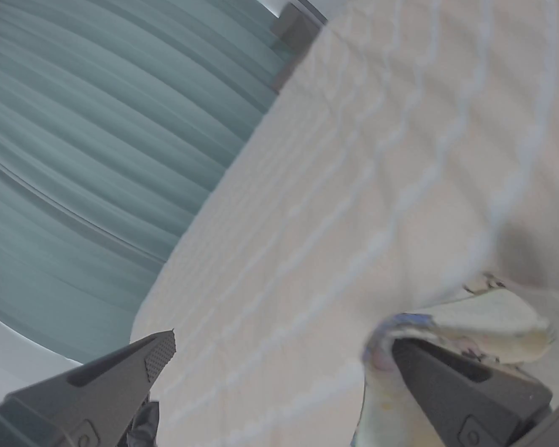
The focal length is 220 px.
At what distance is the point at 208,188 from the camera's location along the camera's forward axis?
132.1 centimetres

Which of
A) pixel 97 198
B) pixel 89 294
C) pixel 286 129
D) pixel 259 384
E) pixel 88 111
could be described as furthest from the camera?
pixel 89 294

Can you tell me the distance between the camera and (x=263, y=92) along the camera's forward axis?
120.8 cm

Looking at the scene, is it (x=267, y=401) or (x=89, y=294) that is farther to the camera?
(x=89, y=294)

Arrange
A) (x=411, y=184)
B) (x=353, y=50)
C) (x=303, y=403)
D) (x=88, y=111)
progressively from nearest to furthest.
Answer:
(x=303, y=403) < (x=411, y=184) < (x=353, y=50) < (x=88, y=111)

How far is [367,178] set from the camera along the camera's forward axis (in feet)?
0.807

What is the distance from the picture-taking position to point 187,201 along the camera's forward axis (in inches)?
51.48

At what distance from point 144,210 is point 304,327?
4.450 feet

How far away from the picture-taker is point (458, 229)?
0.136m

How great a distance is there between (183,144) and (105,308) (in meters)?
1.406

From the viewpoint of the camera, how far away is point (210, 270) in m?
0.513

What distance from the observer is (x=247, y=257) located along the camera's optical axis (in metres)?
0.393

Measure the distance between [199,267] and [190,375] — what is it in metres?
0.309

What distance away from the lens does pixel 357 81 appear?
340mm

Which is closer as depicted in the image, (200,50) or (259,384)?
(259,384)

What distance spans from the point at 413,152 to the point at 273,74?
130.0 cm

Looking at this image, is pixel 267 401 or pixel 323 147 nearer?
pixel 267 401

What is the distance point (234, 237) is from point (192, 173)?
3.066 feet

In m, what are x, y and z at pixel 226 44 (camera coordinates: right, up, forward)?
(-0.298, 1.033, 1.018)

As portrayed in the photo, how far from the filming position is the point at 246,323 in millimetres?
295

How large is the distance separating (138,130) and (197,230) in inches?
29.57

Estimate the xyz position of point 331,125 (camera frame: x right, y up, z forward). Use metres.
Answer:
(0.097, 0.181, 0.380)

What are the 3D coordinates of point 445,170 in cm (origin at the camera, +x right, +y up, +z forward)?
(14.8, 4.7, 16.4)
